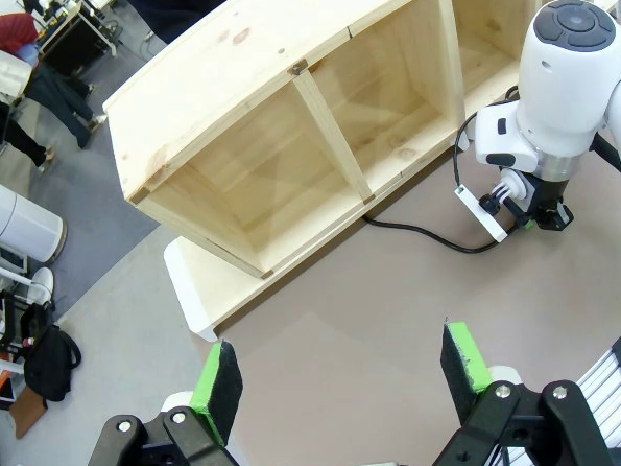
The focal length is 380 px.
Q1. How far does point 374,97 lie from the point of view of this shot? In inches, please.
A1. Around 24.1 in.

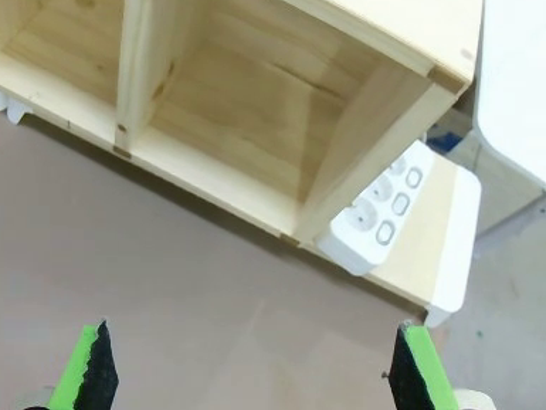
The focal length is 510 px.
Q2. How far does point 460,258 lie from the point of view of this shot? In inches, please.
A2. Around 23.1 in.

